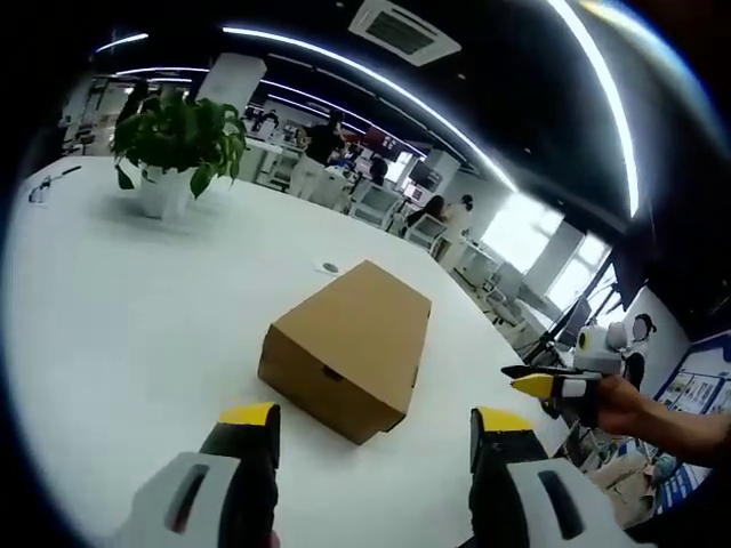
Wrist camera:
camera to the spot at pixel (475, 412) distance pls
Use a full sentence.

Along the camera's viewing axis, the spot at pixel (475, 412) is 102 mm out.

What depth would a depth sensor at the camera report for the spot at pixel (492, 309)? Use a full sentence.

From where the picture was taken, the spot at pixel (492, 309) is about 2789 mm away.

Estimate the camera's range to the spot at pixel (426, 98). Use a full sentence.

From the viewpoint of this photo, the spot at pixel (426, 98) is 2903 mm away.

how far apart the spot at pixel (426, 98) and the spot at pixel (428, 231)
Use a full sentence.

As the crow flies, the spot at pixel (426, 98) to the spot at pixel (428, 231) is 2432 mm.

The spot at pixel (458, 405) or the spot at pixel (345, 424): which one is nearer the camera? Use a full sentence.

Looking at the spot at pixel (458, 405) and the spot at pixel (345, 424), the camera sits closer to the spot at pixel (345, 424).

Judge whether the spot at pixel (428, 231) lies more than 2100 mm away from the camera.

Yes.

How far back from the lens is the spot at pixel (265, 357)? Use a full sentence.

Seen from the camera, the spot at pixel (265, 357) lies at a depth of 232 mm.

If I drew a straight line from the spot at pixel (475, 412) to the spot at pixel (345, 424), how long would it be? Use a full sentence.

The spot at pixel (475, 412) and the spot at pixel (345, 424) sit about 179 mm from each other.

